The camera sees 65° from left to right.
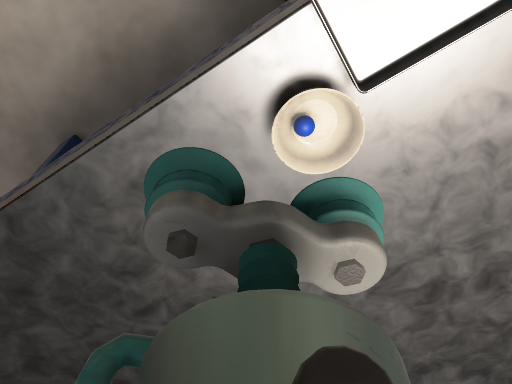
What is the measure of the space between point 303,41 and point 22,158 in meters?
1.438

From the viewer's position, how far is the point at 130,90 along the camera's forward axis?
142.6 cm

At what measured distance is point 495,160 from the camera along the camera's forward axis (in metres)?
0.611

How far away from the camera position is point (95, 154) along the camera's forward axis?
601 mm

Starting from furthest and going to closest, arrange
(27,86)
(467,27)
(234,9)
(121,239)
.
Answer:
1. (27,86)
2. (234,9)
3. (121,239)
4. (467,27)

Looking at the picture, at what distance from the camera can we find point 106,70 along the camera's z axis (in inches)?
54.61

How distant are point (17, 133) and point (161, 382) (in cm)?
171.9

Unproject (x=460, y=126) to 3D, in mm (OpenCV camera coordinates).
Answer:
(296, -95, 580)

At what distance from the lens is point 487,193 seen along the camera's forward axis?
643mm

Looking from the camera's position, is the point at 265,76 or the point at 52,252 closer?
the point at 265,76

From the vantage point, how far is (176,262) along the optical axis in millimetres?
114

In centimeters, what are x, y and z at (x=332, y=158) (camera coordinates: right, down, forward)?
(10.9, -4.8, 57.3)

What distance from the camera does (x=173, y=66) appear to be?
1.381 metres

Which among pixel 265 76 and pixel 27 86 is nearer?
pixel 265 76

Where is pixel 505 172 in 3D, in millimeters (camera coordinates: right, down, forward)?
(387, -30, 622)

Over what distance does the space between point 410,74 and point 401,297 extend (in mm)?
435

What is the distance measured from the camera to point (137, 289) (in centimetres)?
75.5

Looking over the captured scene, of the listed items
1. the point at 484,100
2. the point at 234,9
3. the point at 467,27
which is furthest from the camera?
the point at 234,9

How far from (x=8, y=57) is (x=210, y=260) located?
61.86 inches

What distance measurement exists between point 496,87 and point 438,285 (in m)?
0.380

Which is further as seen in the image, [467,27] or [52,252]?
[52,252]

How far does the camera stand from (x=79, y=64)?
1376mm

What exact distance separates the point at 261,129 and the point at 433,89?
243mm
